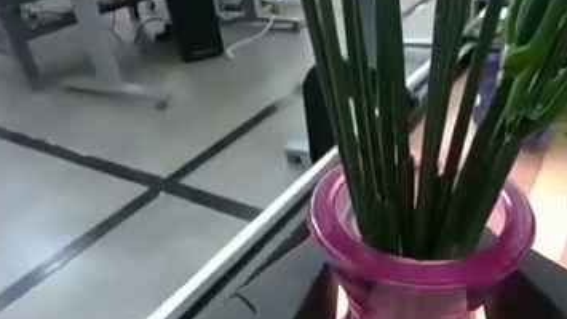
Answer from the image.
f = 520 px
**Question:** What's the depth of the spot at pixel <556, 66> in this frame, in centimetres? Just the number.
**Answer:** 7.3

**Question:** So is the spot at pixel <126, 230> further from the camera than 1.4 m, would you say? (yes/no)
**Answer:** Yes

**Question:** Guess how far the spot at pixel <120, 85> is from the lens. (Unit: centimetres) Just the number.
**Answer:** 280.6

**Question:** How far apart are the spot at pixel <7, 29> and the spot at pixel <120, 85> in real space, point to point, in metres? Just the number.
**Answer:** 0.711

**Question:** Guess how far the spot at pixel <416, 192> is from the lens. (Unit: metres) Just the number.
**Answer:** 0.090

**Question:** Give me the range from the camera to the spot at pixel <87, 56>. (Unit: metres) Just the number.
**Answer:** 3.261

